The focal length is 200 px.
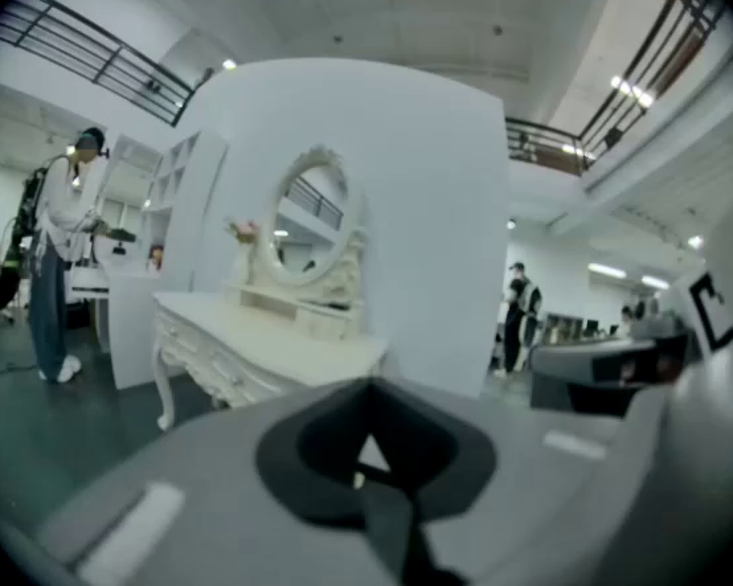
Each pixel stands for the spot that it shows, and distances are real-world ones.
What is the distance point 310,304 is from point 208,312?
382 mm

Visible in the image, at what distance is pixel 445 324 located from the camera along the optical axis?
745 mm

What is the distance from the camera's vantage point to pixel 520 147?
6.359 ft

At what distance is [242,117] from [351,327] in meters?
1.941

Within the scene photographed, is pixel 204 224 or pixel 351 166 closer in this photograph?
pixel 351 166

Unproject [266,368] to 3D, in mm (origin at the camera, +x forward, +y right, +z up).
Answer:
(401, -218, -168)

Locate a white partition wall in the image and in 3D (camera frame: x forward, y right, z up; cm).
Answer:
(431, 207), at (76.1, 27.3, 35.5)

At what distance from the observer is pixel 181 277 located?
1.147 metres

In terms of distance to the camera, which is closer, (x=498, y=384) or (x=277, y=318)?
(x=277, y=318)

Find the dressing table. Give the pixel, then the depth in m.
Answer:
(274, 339), 0.548 m

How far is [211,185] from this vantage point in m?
1.178

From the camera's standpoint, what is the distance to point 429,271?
76.4 cm

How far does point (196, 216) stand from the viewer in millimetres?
1147

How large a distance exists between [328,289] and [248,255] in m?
0.495

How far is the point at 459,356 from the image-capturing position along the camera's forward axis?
28.70 inches

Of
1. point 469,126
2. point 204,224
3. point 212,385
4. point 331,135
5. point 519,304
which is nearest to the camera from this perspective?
point 212,385

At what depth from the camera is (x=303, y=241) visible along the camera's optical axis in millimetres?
960

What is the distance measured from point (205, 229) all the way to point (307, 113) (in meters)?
1.087

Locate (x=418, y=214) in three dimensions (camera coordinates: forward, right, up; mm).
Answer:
(776, 218, 323)
